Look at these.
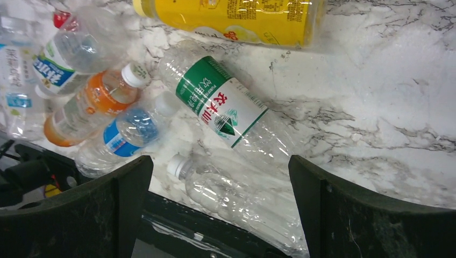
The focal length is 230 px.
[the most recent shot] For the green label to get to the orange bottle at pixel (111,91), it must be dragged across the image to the left.
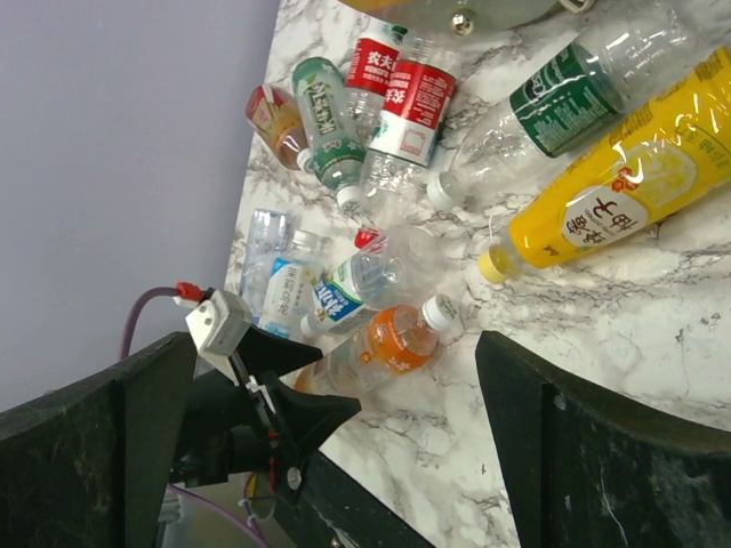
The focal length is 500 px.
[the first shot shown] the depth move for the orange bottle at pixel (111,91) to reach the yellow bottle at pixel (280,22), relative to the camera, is closer
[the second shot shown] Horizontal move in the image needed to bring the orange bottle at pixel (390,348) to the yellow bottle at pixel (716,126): right.
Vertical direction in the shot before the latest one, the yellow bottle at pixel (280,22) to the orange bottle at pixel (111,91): down.
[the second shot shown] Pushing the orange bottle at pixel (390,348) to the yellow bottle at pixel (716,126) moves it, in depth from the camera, closer
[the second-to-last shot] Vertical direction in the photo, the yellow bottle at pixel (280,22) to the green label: down.
